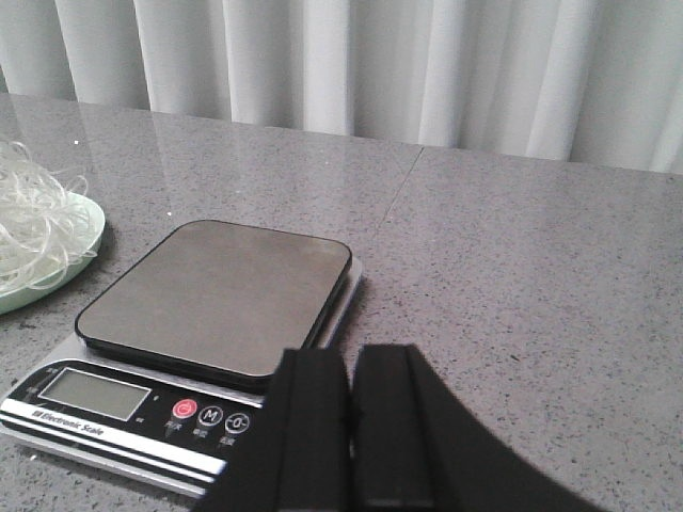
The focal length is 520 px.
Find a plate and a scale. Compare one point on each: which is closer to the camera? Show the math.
Plate: at (25, 296), depth ≈ 35.8 cm
Scale: at (147, 395), depth ≈ 27.5 cm
Comparison: 27.5 < 35.8
Closer: scale
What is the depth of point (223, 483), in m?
0.070
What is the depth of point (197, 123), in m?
0.723
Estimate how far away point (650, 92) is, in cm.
58.9
